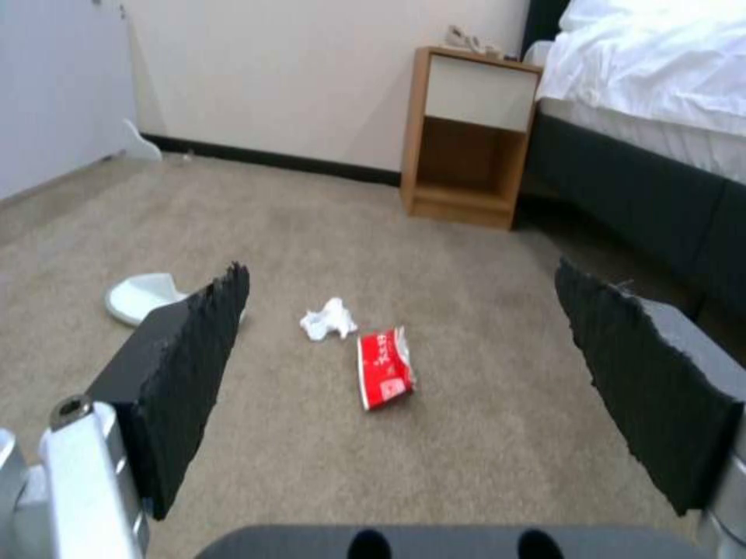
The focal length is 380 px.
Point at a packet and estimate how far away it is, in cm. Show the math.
Position in the image: (384, 369)
Edges: (358, 373), (411, 363)
Span in pixels = sqrt((411 - 358)^2 + (373 - 363)^2) = 54 px
Actual span ≈ 9.5 cm
Distance = focal length * actual span / span in pixels = 380 * 9.5 / 54 = 66.9 cm
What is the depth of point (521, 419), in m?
0.642
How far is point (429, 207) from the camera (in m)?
1.382
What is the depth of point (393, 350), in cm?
68.0
